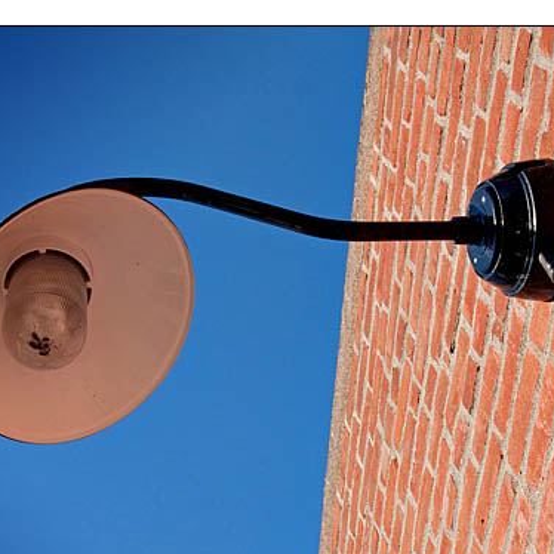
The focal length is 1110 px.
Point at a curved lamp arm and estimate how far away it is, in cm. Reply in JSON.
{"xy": [292, 218], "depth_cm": 127.8}
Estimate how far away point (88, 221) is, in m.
1.174
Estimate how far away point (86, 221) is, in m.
1.175
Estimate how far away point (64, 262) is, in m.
1.185
